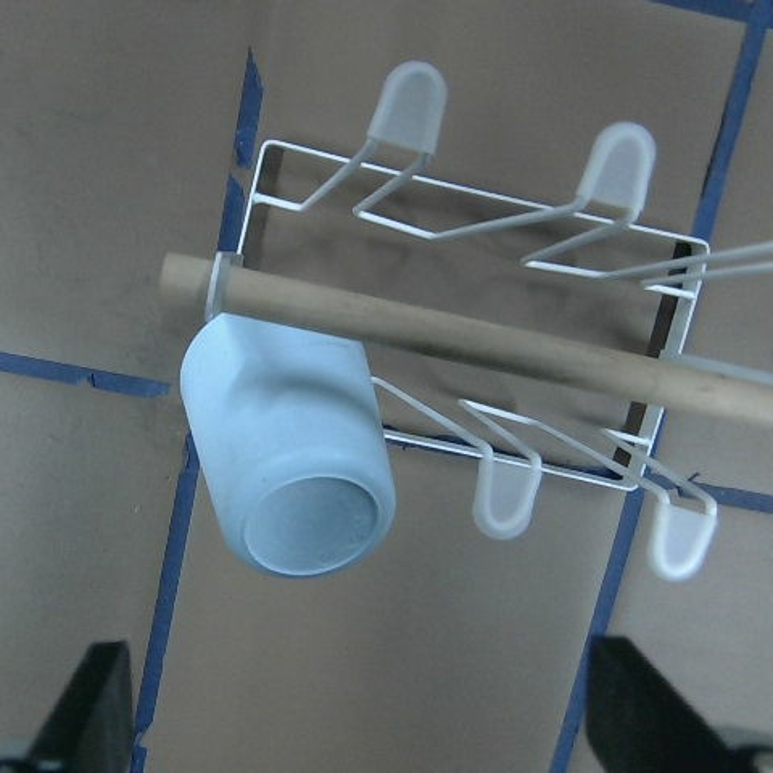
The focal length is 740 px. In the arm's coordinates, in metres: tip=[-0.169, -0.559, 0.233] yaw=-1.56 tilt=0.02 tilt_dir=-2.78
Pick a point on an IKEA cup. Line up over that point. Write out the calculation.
IKEA cup: at (281, 401)
Going straight down, the gripper lands at: (335, 538)
Gap right in the picture ≈ -0.017 m
Gap up in the picture ≈ 0.044 m
Picture right, in the arm's axes = (cos(yaw), sin(yaw)) = (cos(-1.56), sin(-1.56)) = (0.011, -1.000)
Picture up, in the arm's axes = (-sin(yaw), cos(yaw)) = (1.000, 0.011)
Move = gap right · picture right + gap up · picture up = -0.017 · (0.011, -1.000) + 0.044 · (1.000, 0.011) = (0.044, 0.017) m
Goal = tip + move = (-0.169, -0.559) + (0.044, 0.017) = (-0.125, -0.542) m
Length of the move = √(0.044² + 0.017²) = 0.047 m
Lined up to begin with (within 0.02 m)? 0.047 ≥ 0.02, so no
